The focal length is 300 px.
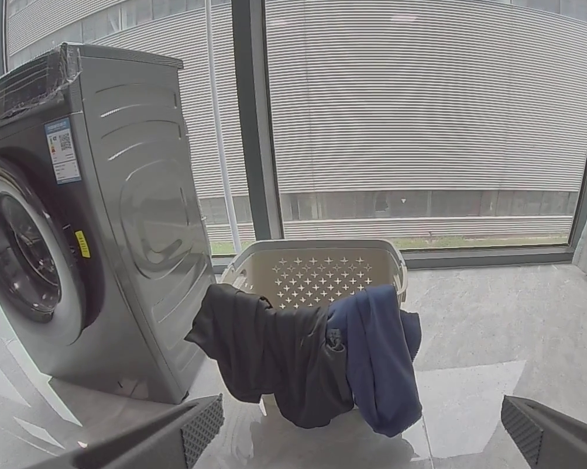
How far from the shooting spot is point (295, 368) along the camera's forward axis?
54.6 cm

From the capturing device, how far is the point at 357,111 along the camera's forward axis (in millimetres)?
1102

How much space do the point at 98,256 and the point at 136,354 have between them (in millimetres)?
252

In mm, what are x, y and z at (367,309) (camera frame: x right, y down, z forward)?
(122, 126, 492)

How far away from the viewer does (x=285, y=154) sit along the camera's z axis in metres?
1.213

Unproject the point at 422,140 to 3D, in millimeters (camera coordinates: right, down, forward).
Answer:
(494, -375, 1101)

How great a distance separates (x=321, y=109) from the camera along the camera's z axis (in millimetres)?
1121

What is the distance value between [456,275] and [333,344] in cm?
88.5

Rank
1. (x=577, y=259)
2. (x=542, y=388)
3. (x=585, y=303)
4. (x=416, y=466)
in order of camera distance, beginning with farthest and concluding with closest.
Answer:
(x=577, y=259) → (x=585, y=303) → (x=542, y=388) → (x=416, y=466)

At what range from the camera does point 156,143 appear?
692 mm

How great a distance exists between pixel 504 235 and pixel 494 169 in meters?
0.327

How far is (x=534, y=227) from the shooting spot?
3.765 feet

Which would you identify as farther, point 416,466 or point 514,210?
point 514,210

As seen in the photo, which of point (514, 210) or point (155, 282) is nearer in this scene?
point (155, 282)

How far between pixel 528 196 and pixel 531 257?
0.281 m

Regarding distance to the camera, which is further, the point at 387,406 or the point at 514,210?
the point at 514,210

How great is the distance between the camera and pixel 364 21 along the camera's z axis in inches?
37.96

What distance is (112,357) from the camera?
67.8cm

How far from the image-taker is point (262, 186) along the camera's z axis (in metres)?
1.108

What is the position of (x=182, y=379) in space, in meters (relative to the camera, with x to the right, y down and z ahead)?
(-0.301, 0.372, 0.748)

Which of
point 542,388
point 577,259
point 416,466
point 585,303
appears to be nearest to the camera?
point 416,466

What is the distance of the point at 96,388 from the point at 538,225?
5.992ft

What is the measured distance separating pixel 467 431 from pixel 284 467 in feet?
1.354
